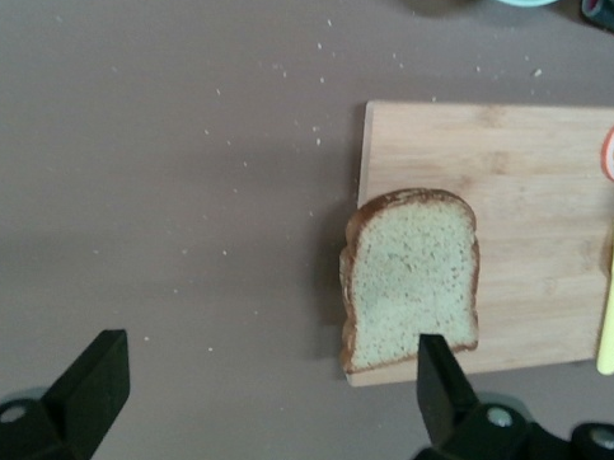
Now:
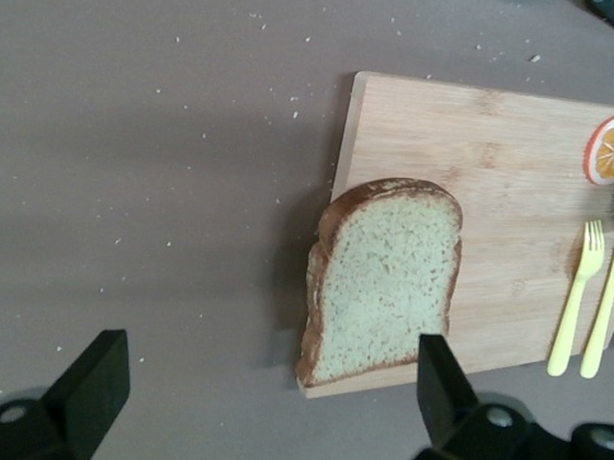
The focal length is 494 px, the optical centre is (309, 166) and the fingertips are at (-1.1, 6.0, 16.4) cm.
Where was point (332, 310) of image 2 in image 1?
[363, 304]
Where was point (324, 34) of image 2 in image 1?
[336, 74]
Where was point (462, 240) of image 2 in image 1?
[478, 241]
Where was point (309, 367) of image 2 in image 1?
[348, 356]
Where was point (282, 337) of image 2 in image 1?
[328, 331]
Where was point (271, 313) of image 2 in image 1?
[315, 310]
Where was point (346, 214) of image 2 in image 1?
[365, 221]
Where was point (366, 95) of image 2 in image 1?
[374, 121]
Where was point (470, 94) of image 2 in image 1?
[472, 111]
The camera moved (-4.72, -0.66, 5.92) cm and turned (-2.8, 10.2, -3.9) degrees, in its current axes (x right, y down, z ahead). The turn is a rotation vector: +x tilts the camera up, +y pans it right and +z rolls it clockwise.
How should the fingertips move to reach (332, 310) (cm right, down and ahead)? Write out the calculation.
Same point in image 1: (363, 304)
Lens distortion: small
Without the rotation = (363, 304) rotated by (2.8, -10.2, 3.9) degrees = (266, 278)
Shift in x = 266 - 332 = -66 px
Pixels from centre = 266 - 309 = -43 px
Depth = (focal length * move right - pixels from centre * move ahead) / shift = (494 * (-4.72) - (-43) * 5.92) / (-66) = (-2331.68 - (-254.56)) / (-66) = -2077.12 / (-66) = 31.5 cm
Right of the camera = (x - centre x) * depth / focal length = (332 - 309) * 31.5 / 494 = 1.5 cm
Down from the camera = (y - centre y) * depth / focal length = (310 - 166) * 31.5 / 494 = 9.2 cm
Offset = (right, down, depth) - fingertips = (1.5, 9.2, 31.5) - (-1.1, 6.0, 16.4) = (2.6, 3.2, 15.1) cm
If I closed now, would that point be between the fingertips? no
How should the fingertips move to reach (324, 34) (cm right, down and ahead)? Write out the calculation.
Same point in image 1: (336, 74)
Lens distortion: small
Without the rotation = (336, 74) rotated by (2.8, -10.2, 3.9) degrees = (255, 47)
Shift in x = 255 - 324 = -69 px
Pixels from centre = 255 - 309 = -54 px
Depth = (focal length * move right - pixels from centre * move ahead) / shift = (494 * (-4.72) - (-54) * 5.92) / (-69) = (-2331.68 - (-319.68)) / (-69) = -2012 / (-69) = 29.2 cm
Right of the camera = (x - centre x) * depth / focal length = (324 - 309) * 29.2 / 494 = 0.9 cm
Down from the camera = (y - centre y) * depth / focal length = (34 - 166) * 29.2 / 494 = -7.8 cm
Offset = (right, down, depth) - fingertips = (0.9, -7.8, 29.2) - (-1.1, 6.0, 16.4) = (2.0, -13.8, 12.8) cm
If I closed now, would that point be between the fingertips? no
